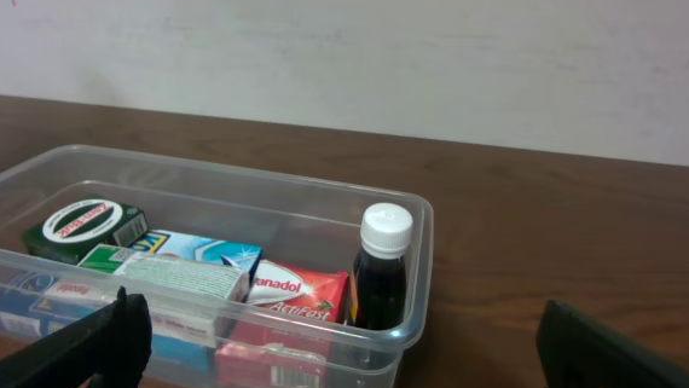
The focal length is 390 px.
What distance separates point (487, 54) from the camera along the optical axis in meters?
0.519

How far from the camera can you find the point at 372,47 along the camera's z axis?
54.2cm

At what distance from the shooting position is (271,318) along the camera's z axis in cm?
19.7

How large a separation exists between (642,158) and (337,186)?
1.633 ft

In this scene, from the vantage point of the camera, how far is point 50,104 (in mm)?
701

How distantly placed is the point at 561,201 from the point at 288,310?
360 millimetres

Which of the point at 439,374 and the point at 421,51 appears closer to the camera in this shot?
the point at 439,374

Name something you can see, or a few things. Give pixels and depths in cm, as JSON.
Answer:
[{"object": "red box", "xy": [283, 296], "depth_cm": 27.9}]

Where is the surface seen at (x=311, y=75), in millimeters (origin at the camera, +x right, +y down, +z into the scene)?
(-49, -177, 581)

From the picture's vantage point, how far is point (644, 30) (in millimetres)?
471

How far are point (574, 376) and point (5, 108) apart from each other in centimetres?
90.0

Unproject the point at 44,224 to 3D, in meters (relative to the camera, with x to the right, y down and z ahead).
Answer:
(-0.244, 0.025, 0.316)

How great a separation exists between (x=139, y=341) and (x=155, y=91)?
65.5 centimetres

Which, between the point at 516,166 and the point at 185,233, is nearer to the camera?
the point at 185,233

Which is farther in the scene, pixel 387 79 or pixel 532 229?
pixel 387 79

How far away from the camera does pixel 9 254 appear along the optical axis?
0.233 meters

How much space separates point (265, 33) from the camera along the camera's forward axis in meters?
0.561

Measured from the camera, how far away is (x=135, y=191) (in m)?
0.349
